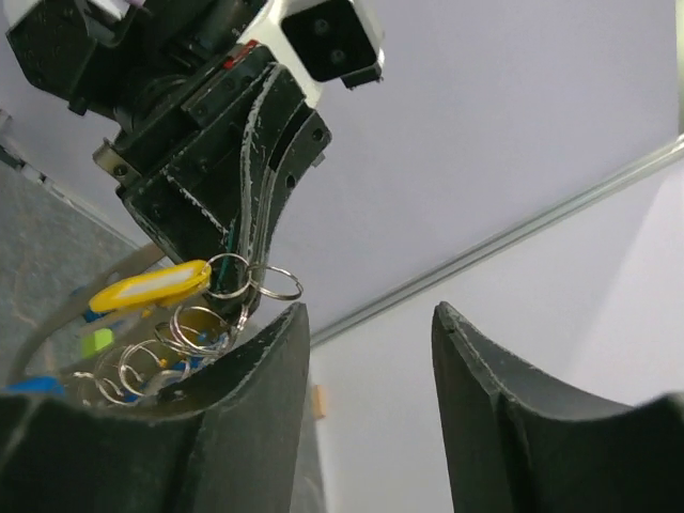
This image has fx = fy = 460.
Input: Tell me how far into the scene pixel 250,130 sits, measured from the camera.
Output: 20.9 cm or so.
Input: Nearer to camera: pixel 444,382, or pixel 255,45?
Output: I'd say pixel 444,382.
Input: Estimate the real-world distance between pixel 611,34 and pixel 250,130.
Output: Around 74.2 cm.
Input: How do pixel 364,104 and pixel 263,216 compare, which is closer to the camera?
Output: Pixel 263,216 is closer to the camera.
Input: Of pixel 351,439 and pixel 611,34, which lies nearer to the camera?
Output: Pixel 611,34, by the look of it.
